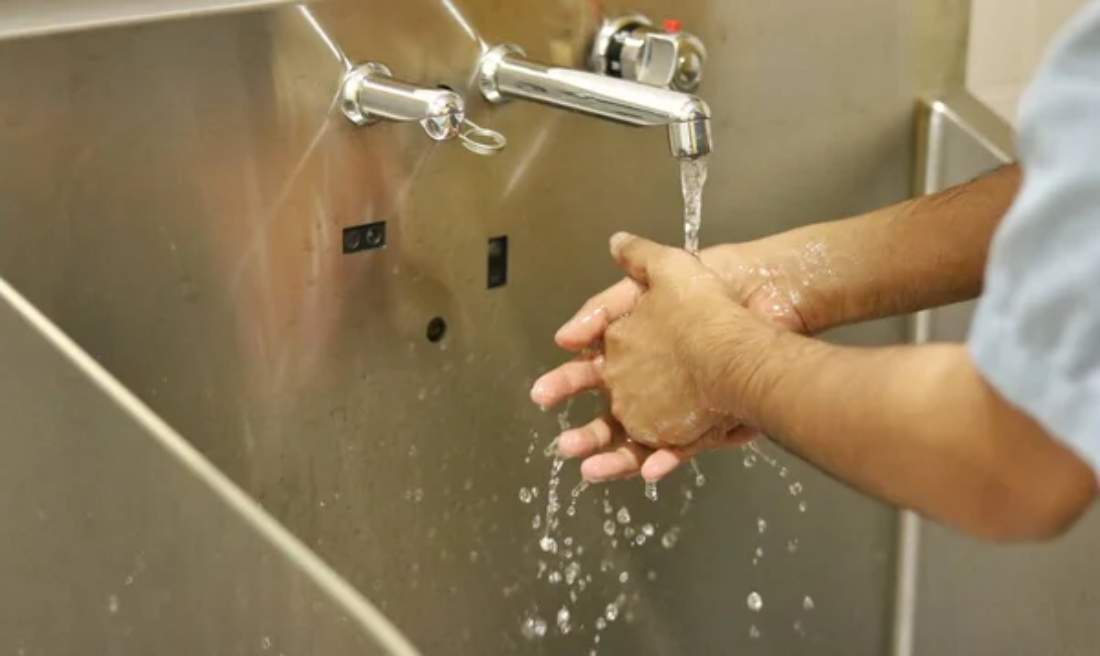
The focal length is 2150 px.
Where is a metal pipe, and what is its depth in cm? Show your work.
Position in the image: (598, 98)
Endpoints: (481, 65), (710, 131)
Size in the image = sqrt((710 - 481)^2 + (131 - 65)^2) = 238 px
Actual size ≈ 17.0 cm
Distance from the camera = focal length * actual size / size in the image = 2150 * 17.0 / 238 = 153.6 cm
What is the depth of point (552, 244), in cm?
175.5
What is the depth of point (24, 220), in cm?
144.8
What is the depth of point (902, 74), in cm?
194.4
